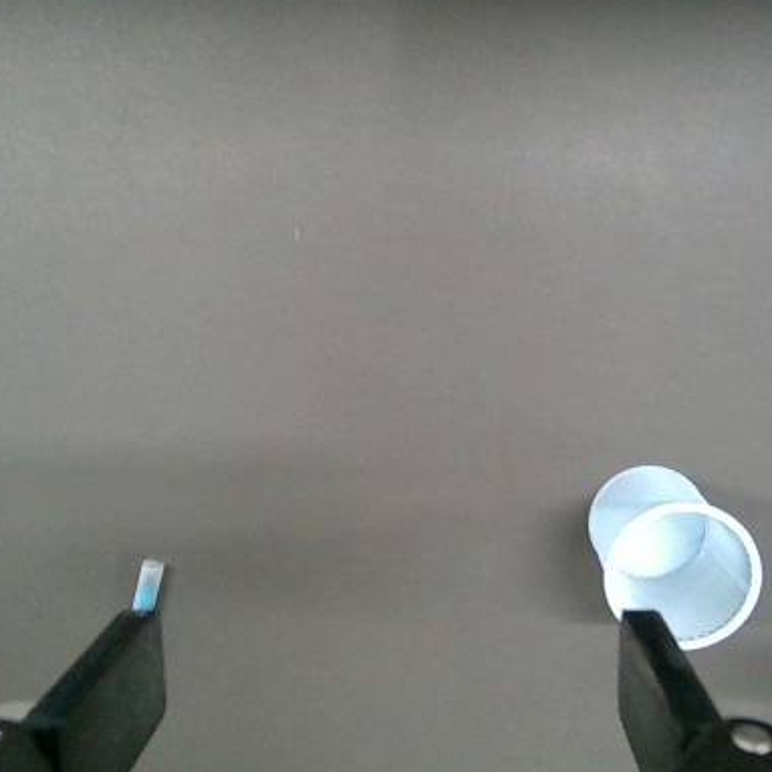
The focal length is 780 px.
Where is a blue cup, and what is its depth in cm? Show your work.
Location: (678, 567)
Opposite edges: (593, 501), (743, 623)
Size in the image = sqrt((743 - 593)**2 + (623 - 501)**2) = 193 px
Physical size ~ 12.1 cm
Distance from the camera = focal length * physical size / size in the image = 780 * 12.1 / 193 = 48.9 cm
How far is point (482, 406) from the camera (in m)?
0.537
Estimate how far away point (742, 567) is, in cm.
47.0
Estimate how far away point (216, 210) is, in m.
0.525
